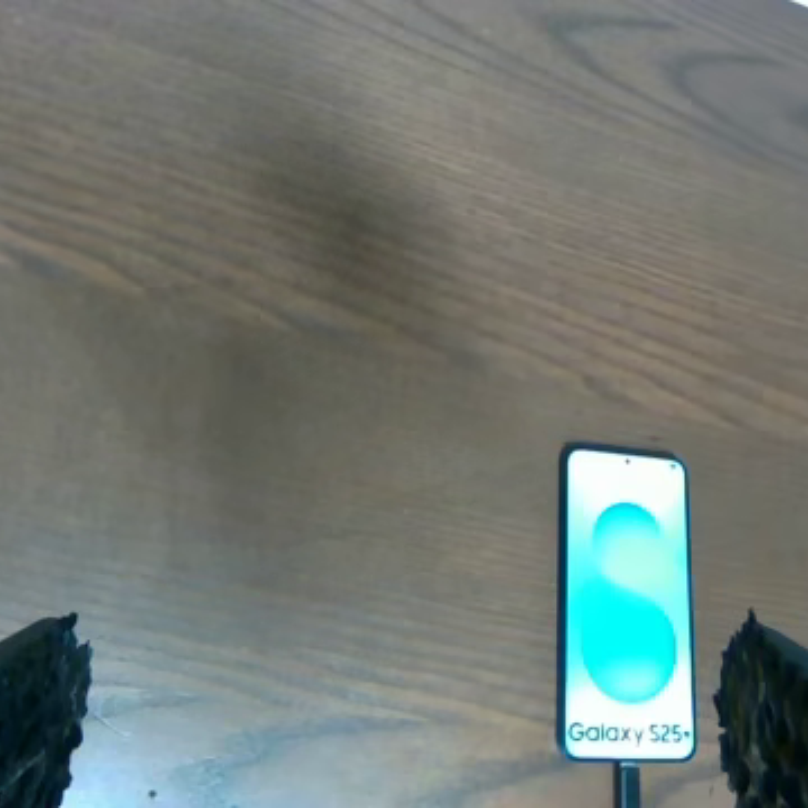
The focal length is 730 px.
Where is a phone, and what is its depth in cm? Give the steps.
Position in the image: (625, 582)
Edges: (627, 450), (627, 759)
Size in the image = 759 - 450 = 309 px
True size: about 15.8 cm
Depth = focal length * true size / size in the image = 730 * 15.8 / 309 = 37.3 cm
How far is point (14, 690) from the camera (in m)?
0.079
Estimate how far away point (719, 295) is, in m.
0.460
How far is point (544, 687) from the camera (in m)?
0.366
